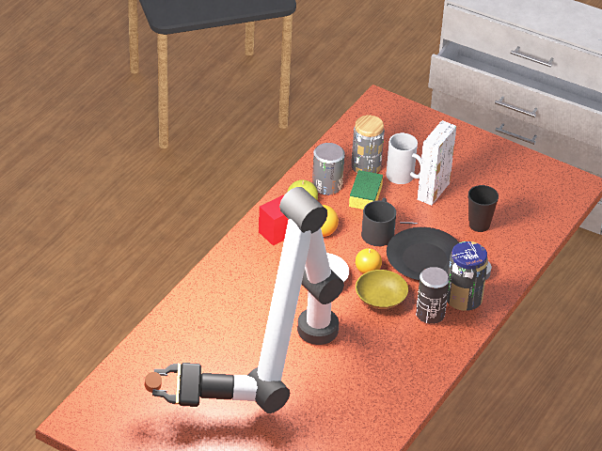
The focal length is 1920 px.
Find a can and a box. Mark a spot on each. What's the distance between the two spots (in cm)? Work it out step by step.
Can: pixel (328, 168), depth: about 456.4 cm
Box: pixel (436, 163), depth: about 452.4 cm
Gap across the image: about 25.4 cm
Depth gap = 456.4 - 452.4 = 4.0 cm
Distance = sqrt(gap across the image^2 + depth gap^2) = sqrt(25.4^2 + 4.0^2) = 25.7 cm
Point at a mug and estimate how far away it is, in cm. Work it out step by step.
Position in the image: (378, 223)
Opposite edges: (377, 246), (380, 201)
Size in the image = sqrt((380 - 377)^2 + (246 - 201)^2) = 45 px
Actual size: about 10.6 cm
Distance = focal length * actual size / size in the image = 1920 * 10.6 / 45 = 452.3 cm
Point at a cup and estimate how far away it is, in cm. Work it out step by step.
Position in the image: (482, 207)
Opposite edges: (483, 185), (483, 231)
Size in the image = 231 - 185 = 46 px
Actual size: about 10.9 cm
Distance = focal length * actual size / size in the image = 1920 * 10.9 / 46 = 455.0 cm
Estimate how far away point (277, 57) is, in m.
6.197
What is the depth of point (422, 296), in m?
4.271
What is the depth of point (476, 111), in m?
5.509
